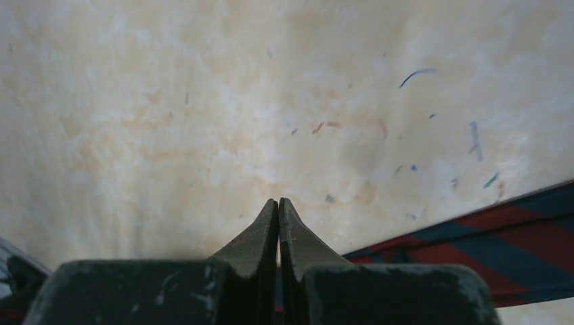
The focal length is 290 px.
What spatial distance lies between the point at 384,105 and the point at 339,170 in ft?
0.18

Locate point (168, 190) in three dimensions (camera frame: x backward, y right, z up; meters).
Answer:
(-0.297, -0.121, -0.027)

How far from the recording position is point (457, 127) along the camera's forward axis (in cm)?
17.9

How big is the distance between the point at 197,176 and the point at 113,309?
10.06 inches

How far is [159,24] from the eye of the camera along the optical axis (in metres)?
0.26

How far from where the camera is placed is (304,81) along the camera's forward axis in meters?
0.21

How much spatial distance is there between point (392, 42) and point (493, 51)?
5.5 cm

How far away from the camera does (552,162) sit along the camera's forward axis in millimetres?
163

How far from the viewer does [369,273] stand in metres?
0.03

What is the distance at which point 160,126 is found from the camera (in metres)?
0.28

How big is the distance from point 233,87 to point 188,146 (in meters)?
0.07

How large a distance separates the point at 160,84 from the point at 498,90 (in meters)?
0.27

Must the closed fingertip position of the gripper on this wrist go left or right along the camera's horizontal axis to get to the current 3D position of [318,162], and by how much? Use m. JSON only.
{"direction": "right", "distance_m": 0.028}

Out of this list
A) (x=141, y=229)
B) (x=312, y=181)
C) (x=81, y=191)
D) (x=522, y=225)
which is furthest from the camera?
(x=81, y=191)

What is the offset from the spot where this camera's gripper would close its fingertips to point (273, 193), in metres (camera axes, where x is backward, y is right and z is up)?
(-0.096, -0.008, -0.004)

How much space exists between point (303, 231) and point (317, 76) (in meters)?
0.14

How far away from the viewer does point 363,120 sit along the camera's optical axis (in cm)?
20.2

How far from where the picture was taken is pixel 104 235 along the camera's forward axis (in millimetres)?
361

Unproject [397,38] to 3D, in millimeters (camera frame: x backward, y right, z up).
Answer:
(-183, 69, 79)

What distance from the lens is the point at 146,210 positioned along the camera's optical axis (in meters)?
0.32

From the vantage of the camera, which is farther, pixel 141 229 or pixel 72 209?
pixel 72 209

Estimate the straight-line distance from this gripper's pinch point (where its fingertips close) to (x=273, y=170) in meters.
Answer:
0.09

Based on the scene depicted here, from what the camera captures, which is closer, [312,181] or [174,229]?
[312,181]

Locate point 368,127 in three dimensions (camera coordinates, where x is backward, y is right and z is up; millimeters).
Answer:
(-201, 56, 25)

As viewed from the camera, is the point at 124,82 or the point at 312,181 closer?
the point at 312,181

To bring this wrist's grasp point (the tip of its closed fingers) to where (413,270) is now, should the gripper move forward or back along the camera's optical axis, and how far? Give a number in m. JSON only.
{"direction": "back", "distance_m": 0.116}

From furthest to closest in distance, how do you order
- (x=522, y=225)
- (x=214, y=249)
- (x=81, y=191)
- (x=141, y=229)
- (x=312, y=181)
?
(x=81, y=191), (x=141, y=229), (x=214, y=249), (x=312, y=181), (x=522, y=225)
